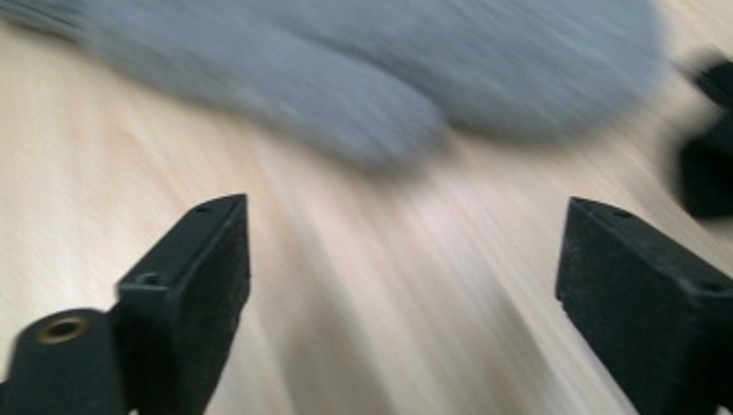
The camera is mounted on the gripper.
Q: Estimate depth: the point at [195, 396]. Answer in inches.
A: 2.7 in
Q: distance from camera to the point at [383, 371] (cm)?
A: 11.6 cm
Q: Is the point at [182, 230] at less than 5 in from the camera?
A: yes
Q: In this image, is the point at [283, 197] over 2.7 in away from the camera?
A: yes
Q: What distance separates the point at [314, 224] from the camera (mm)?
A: 133 mm
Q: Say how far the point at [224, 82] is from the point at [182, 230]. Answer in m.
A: 0.072 m
